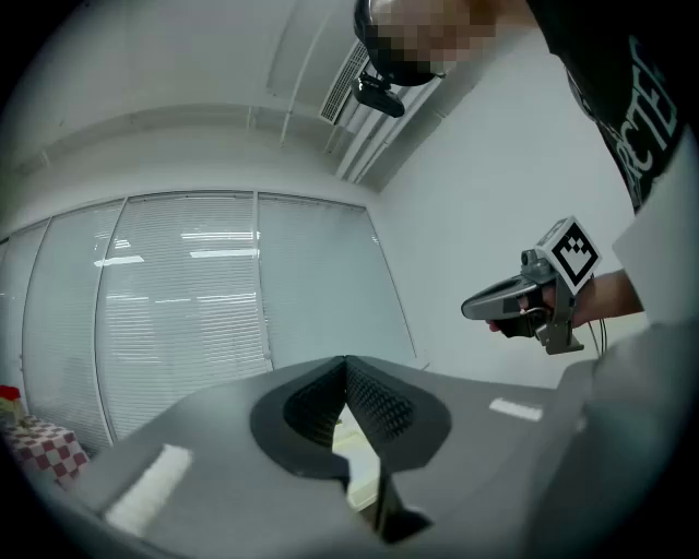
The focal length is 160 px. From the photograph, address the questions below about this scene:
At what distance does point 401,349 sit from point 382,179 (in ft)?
6.07

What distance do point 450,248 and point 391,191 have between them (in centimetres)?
95.2

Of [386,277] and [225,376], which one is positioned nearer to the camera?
[225,376]

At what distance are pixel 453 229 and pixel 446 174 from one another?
20.27 inches

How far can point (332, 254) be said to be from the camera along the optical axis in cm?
122.8

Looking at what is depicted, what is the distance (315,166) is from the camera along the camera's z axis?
147.9 cm

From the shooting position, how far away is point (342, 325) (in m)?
1.06

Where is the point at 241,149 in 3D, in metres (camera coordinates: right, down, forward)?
(-0.982, -1.197, 1.112)

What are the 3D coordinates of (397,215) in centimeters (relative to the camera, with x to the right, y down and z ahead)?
(49.3, -66.3, 160.8)

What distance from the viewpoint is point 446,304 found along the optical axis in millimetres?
1182

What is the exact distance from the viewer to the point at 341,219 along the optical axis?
140.9 cm

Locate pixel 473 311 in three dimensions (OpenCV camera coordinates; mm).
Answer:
(175, 46, 199)

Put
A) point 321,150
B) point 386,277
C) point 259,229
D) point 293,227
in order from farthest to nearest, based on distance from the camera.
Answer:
point 321,150 > point 386,277 > point 293,227 > point 259,229

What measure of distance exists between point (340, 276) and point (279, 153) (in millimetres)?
1367

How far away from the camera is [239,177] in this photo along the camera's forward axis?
1027 mm

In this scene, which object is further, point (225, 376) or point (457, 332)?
point (457, 332)

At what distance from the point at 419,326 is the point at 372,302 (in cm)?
50.5

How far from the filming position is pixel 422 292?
135.5cm

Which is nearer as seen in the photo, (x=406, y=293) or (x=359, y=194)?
(x=406, y=293)

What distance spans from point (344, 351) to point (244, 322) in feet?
2.05

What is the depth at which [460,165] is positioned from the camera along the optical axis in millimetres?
1040

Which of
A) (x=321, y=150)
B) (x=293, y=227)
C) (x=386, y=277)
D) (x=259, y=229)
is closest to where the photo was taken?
(x=259, y=229)

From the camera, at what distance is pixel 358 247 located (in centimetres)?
138.5
